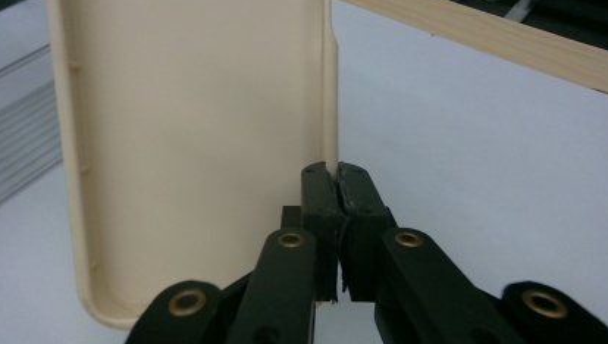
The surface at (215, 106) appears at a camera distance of 90 mm.
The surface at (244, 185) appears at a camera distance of 93 mm.
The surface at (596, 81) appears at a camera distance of 273 mm.
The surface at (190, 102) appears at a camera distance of 89 mm.
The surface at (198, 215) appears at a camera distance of 93 mm.
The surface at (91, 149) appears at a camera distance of 86 mm.
